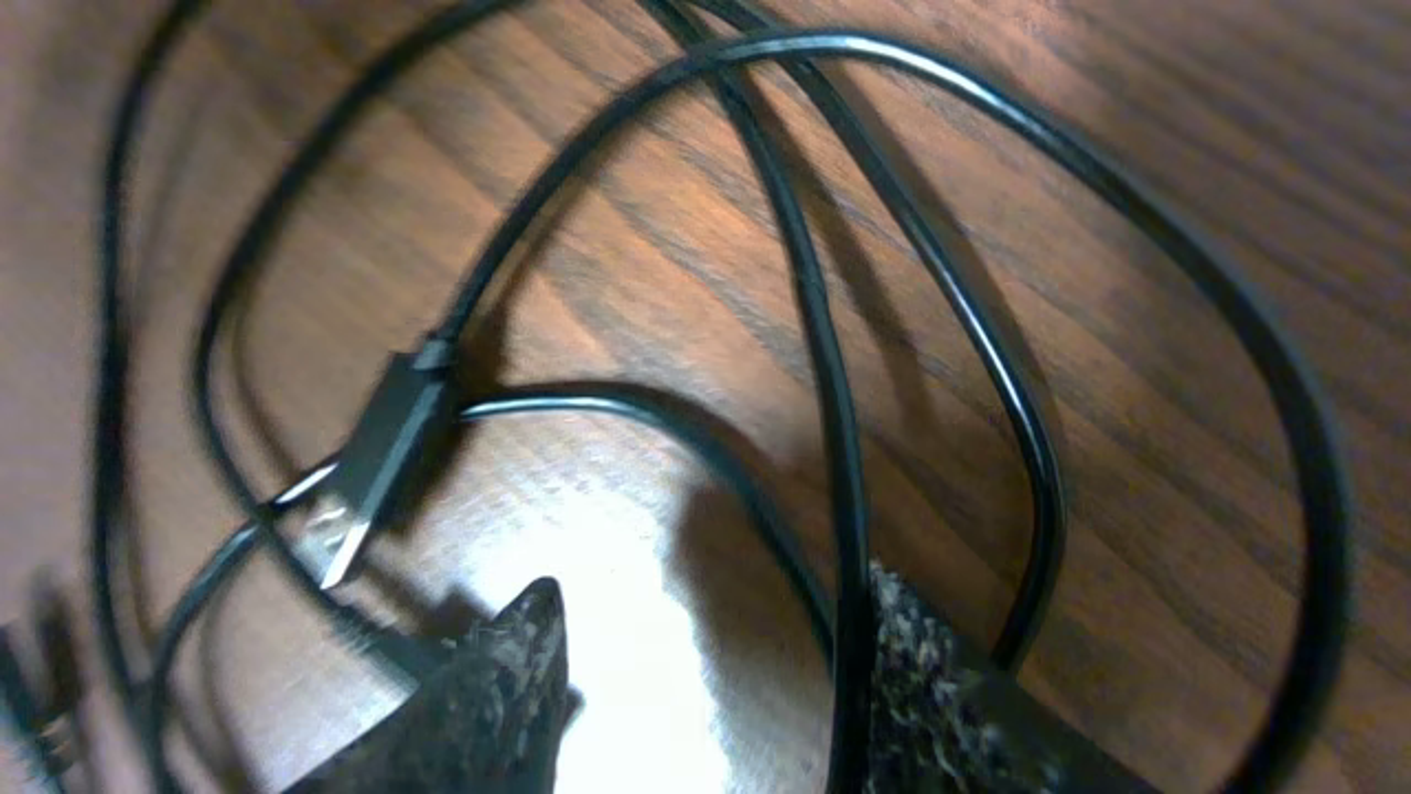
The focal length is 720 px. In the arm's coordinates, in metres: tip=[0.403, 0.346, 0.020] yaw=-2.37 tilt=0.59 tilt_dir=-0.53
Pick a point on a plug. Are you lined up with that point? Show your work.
Plug: pixel (375, 486)
Spot straight below the gripper: (725, 624)
Gap right in the picture: about -0.059 m
Gap up in the picture: about 0.023 m
Picture right, in the arm's axes = (cos(yaw), sin(yaw)) = (cos(-2.37), sin(-2.37)) = (-0.717, -0.697)
Picture up, in the arm's axes = (-sin(yaw), cos(yaw)) = (0.697, -0.717)
Move = gap right * picture right + gap up * picture up = -0.059 * (-0.717, -0.697) + 0.023 * (0.697, -0.717) = (0.058, 0.025) m
Goal = tip + move = (0.403, 0.346) + (0.058, 0.025) = (0.461, 0.371) m
Length of the move = sqrt(0.058^2 + 0.025^2) = 0.063 m
Lined up (within 0.02 m)? 0.063 >= 0.02, so no
